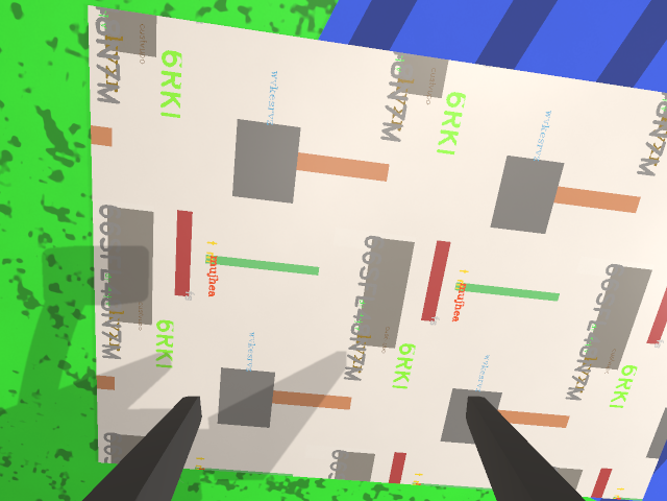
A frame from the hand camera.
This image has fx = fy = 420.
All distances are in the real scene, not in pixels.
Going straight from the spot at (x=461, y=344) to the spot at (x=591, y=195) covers 9.0cm.
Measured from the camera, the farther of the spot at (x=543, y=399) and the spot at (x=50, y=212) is the spot at (x=543, y=399).
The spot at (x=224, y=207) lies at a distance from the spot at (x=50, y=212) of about 7.4cm.
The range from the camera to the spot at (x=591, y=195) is 18.7cm.
